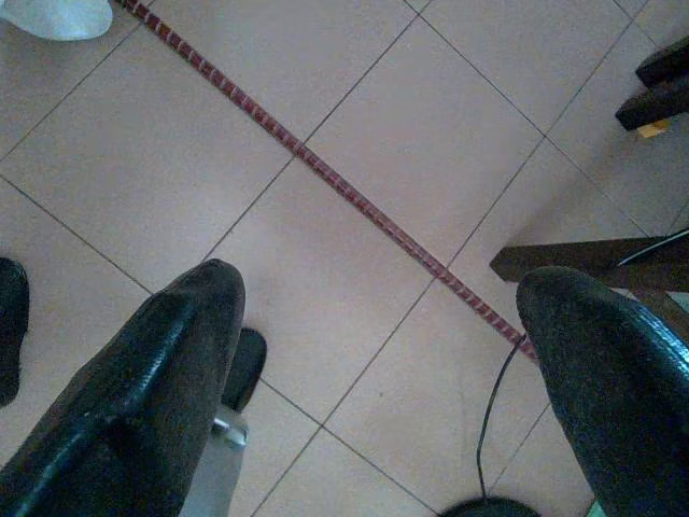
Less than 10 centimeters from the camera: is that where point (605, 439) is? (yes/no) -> yes
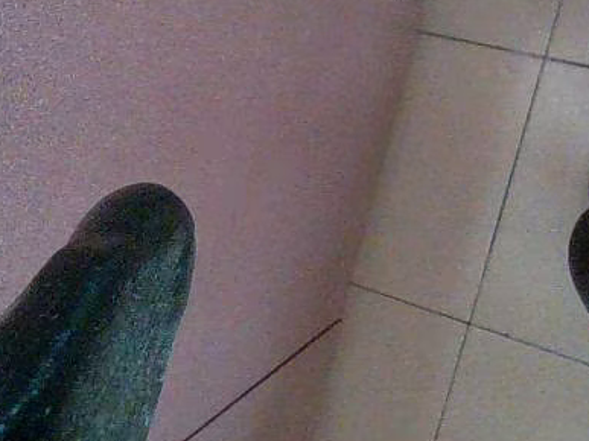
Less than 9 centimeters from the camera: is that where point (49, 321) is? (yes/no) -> yes
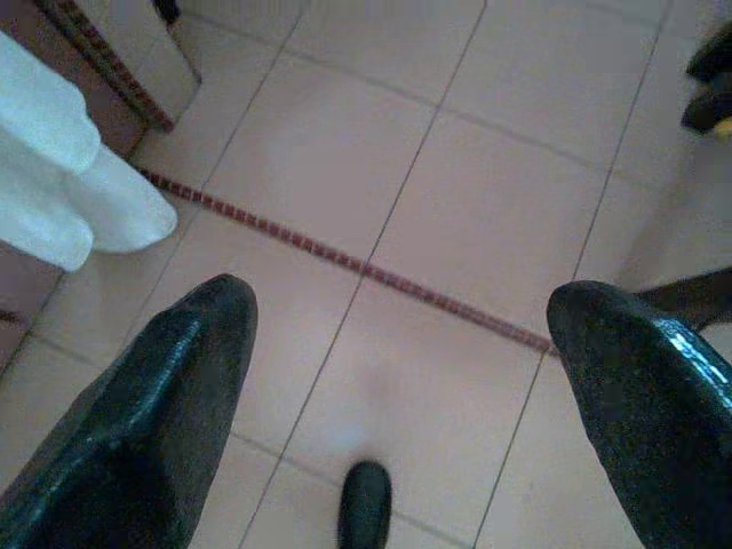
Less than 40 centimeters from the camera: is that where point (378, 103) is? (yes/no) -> no
